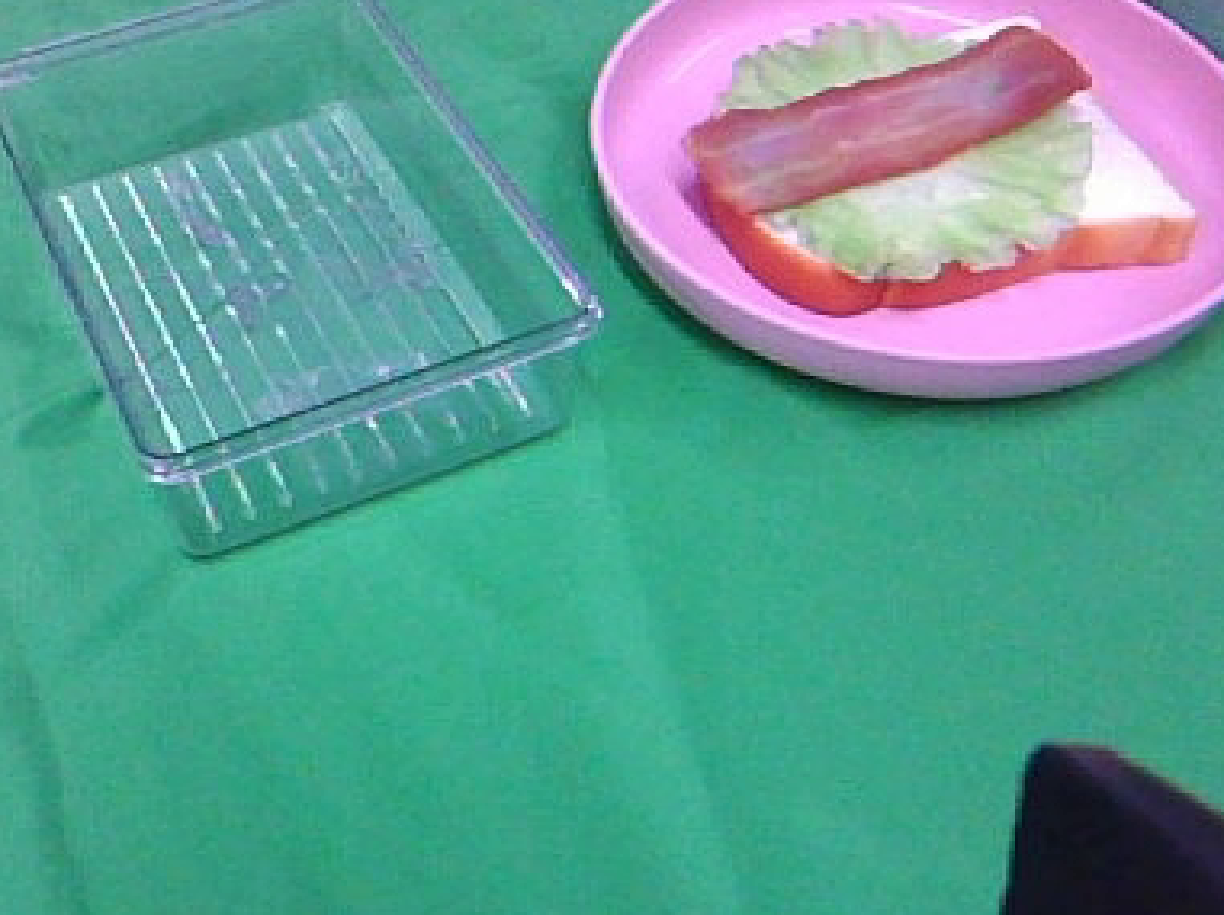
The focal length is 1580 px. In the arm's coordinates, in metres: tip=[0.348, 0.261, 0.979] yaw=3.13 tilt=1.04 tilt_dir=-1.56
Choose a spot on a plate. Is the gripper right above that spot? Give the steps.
Plate: at (1061, 329)
Spot straight below the gripper: below the picture
Offset right in the picture ~ 0.191 m
Offset up in the picture ~ 0.277 m
Picture right, in the arm's axes = (cos(yaw), sin(yaw)) = (cos(3.13), sin(3.13)) = (-1.000, 0.012)
Picture up, in the arm's axes = (-sin(yaw), cos(yaw)) = (-0.012, -1.000)
Move = offset right * picture right + offset up * picture up = 0.191 * (-1.000, 0.012) + 0.277 * (-0.012, -1.000) = (-0.194, -0.275) m
New position = tip + move = (0.348, 0.261) + (-0.194, -0.275) = (0.154, -0.014) m
Length of the move = sqrt((-0.194)**2 + (-0.275)**2) = 0.337 m
Lined up (within 0.02 m)? 0.337 >= 0.02, so no
